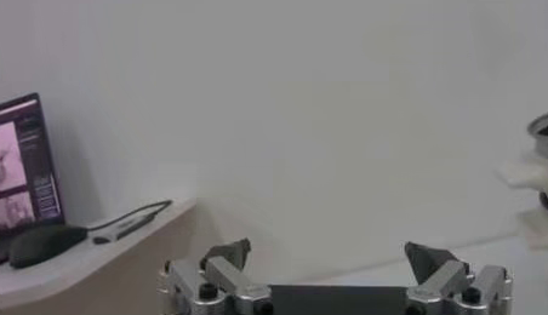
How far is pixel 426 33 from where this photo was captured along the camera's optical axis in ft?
2.043

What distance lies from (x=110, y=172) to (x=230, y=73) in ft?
1.011

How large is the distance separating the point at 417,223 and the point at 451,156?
0.129 meters

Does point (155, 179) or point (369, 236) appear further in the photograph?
point (155, 179)

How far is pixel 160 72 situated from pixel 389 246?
0.516m

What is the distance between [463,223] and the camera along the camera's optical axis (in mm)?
655

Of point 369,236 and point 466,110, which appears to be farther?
point 369,236

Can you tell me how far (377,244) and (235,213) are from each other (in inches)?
10.38

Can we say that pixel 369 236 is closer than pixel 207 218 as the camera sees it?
Yes

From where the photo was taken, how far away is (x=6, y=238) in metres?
0.785

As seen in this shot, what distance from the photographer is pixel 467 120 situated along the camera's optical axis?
62.9cm

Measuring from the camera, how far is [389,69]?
25.38 inches

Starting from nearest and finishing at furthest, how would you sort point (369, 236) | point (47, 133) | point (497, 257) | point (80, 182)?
point (497, 257) → point (369, 236) → point (47, 133) → point (80, 182)

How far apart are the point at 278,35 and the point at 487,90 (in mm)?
360

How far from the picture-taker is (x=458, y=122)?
633mm

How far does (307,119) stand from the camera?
69.0cm

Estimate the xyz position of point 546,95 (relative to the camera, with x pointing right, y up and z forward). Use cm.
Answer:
(43.7, 10.0, 59.4)

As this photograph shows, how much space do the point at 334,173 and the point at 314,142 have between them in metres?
0.065

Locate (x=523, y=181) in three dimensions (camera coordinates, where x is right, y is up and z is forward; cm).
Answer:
(21.9, -2.1, 33.0)

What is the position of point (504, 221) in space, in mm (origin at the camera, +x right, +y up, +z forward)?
(391, -108, 639)

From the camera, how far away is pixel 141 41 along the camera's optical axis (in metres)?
0.740

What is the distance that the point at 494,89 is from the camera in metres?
0.611

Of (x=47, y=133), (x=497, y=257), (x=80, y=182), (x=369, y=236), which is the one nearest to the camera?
(x=497, y=257)
